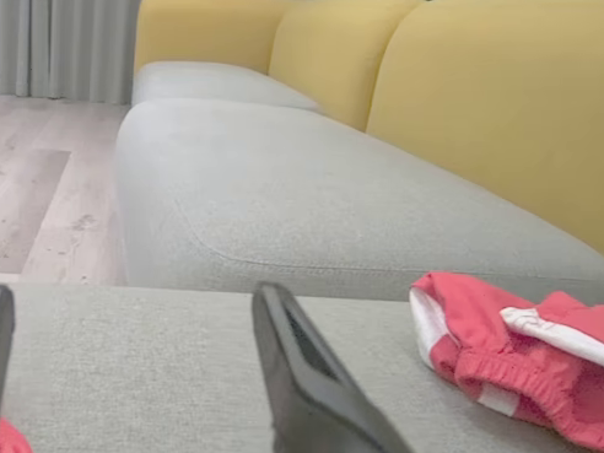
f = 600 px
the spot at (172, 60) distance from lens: 283.6 cm
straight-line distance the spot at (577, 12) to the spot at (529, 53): 8.9 cm
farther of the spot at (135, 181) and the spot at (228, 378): The spot at (135, 181)
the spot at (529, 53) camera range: 117.0 cm
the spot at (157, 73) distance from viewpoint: 229.2 cm
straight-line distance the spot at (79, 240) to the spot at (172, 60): 160.3 cm
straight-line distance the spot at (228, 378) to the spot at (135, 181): 80.6 cm
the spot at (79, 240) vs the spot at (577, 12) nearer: The spot at (577, 12)
